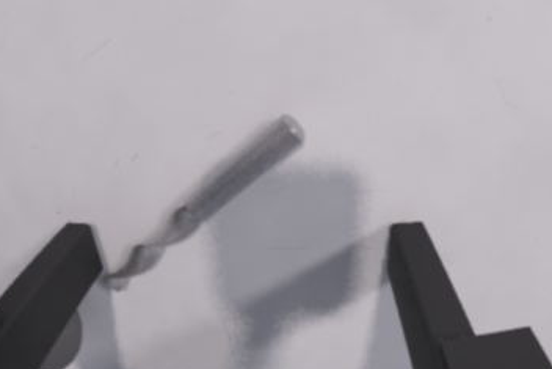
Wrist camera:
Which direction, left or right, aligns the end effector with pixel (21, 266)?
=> From what I can see, left.
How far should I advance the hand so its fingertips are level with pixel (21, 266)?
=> Still 6 mm.
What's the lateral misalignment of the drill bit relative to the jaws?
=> Roughly 2 mm left.
